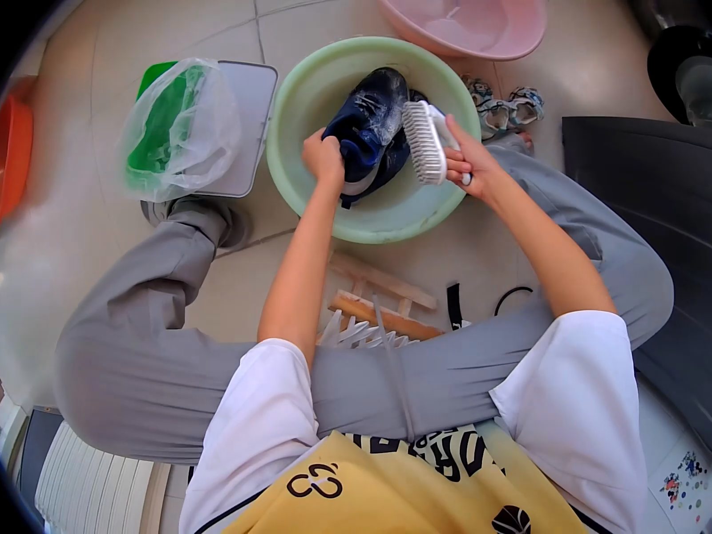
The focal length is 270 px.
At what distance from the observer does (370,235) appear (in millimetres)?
456

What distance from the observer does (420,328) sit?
419mm

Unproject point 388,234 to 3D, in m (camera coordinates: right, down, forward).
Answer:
(0.055, -0.054, 0.458)

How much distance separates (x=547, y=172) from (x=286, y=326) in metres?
0.469

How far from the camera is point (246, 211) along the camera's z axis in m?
0.507

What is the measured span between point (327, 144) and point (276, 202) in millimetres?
199

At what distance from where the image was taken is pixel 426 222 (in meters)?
0.461

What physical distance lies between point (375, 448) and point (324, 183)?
1.060ft

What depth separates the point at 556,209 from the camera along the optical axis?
31.6 centimetres

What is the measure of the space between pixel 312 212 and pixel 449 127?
21.5 cm

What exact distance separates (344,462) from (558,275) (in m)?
0.246

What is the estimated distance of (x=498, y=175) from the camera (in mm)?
284

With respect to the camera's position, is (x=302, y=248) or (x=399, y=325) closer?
(x=302, y=248)

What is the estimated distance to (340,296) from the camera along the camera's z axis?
1.273 ft

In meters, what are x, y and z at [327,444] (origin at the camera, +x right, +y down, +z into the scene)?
(-0.024, 0.131, 0.172)

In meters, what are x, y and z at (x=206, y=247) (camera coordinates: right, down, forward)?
(-0.242, -0.033, 0.394)

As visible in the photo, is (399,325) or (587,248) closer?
(587,248)

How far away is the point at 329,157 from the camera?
37.0cm

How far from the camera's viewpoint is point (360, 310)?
1.307 ft

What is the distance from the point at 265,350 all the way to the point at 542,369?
0.849ft
